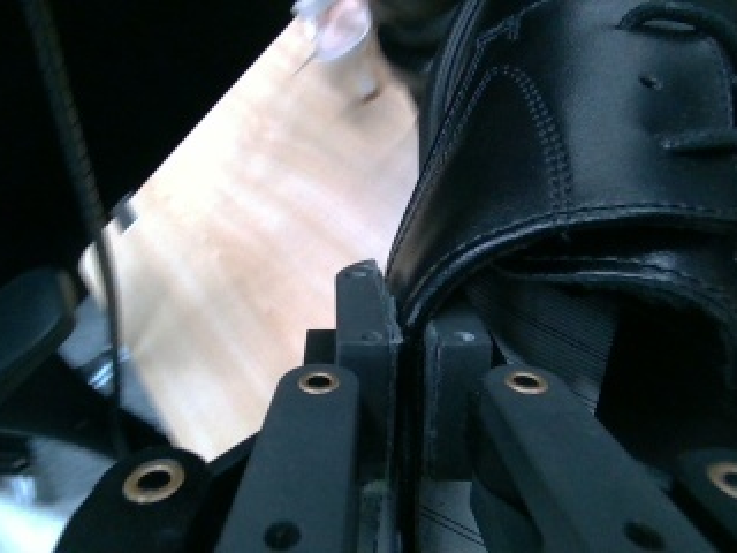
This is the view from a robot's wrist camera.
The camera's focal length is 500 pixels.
pixel [323, 263] z distance from camera (meters)	0.401
direct distance pixel [33, 362]–the laced shoe near [602, 148] (meters)	0.435
the laced shoe near [602, 148] depth (meters)	0.086
pixel [21, 390] compared to pixel [358, 307], nearer	pixel [358, 307]
3D dist pixel [358, 307] to pixel [563, 429] (meters)	0.041
pixel [90, 438] camera range (meters)	0.502
viewer distance to pixel [33, 362] (meters)	0.383
distance pixel [21, 390] to pixel [701, 273] (meters)	0.507
